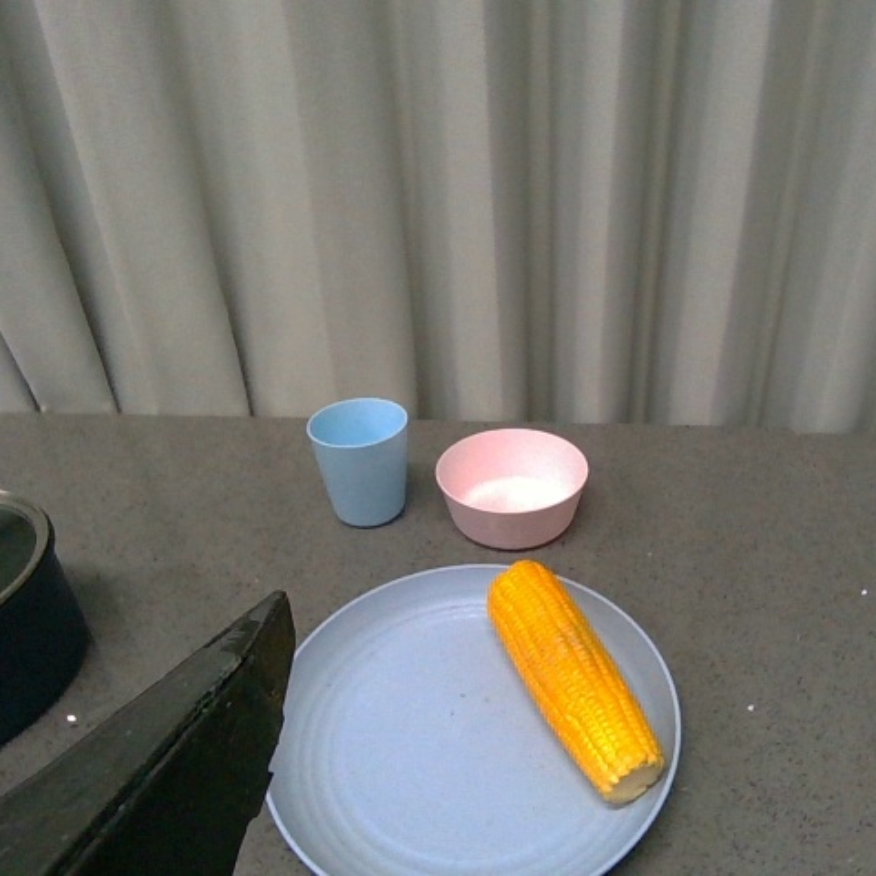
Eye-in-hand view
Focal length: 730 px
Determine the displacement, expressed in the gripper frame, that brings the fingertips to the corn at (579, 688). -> Right by 2.4 centimeters; down by 23.1 centimeters; forward by 19.1 centimeters
